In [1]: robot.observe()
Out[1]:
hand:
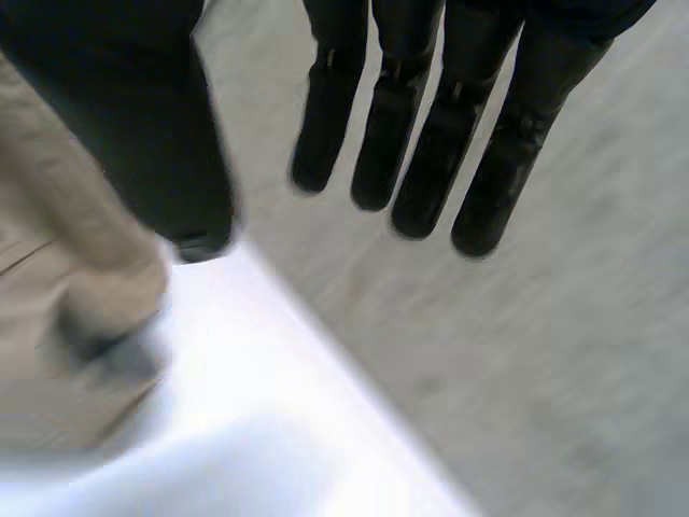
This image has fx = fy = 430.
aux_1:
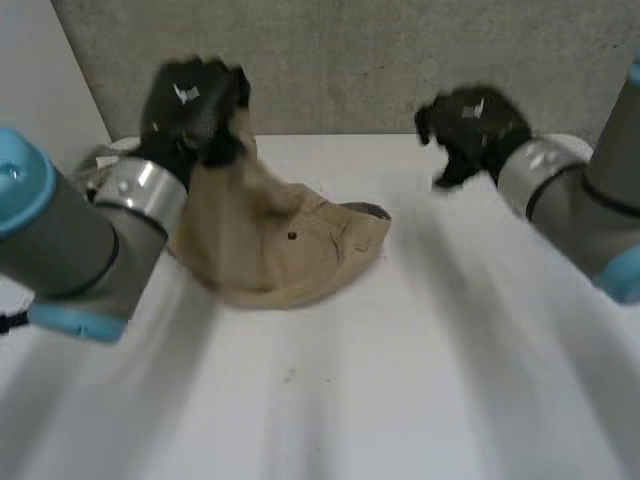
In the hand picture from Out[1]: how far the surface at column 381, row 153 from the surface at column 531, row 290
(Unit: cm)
46.9 centimeters
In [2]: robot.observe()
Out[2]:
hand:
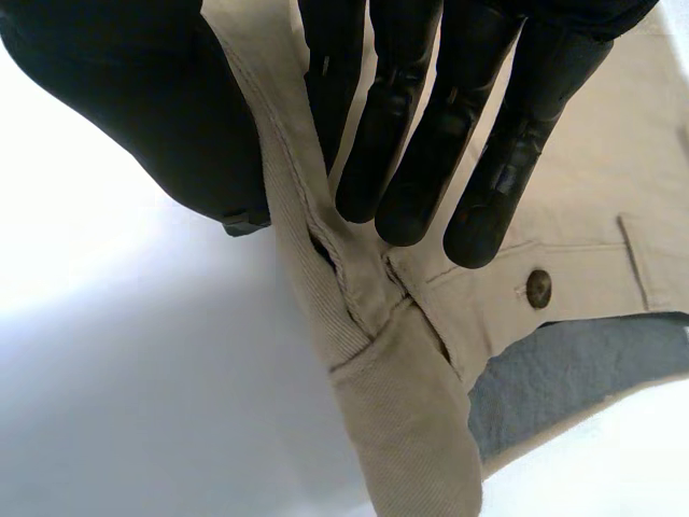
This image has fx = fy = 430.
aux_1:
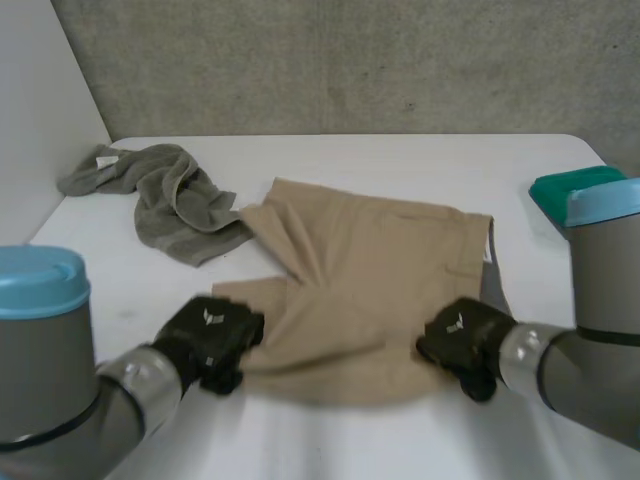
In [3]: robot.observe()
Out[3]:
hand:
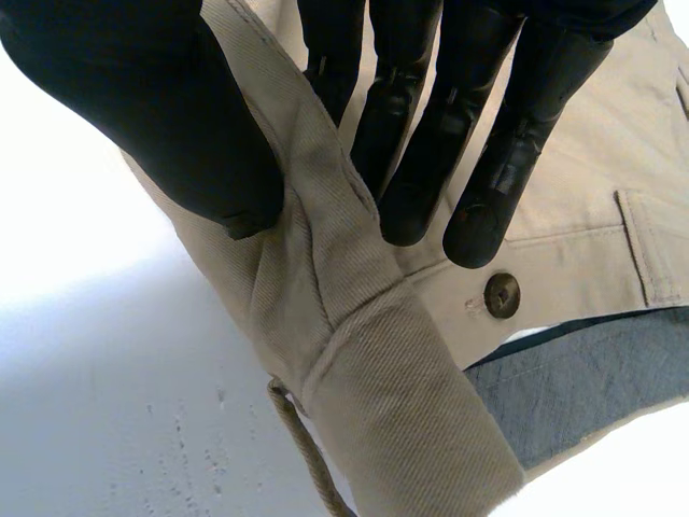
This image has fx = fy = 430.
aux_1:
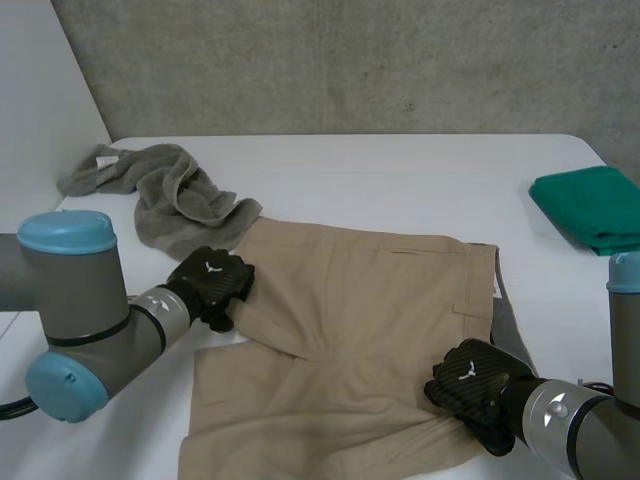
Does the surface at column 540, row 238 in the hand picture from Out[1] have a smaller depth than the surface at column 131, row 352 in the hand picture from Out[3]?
No
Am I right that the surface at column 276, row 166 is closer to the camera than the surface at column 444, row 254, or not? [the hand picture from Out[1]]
No
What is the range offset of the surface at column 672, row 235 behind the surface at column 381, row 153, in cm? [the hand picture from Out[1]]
33.9 centimeters
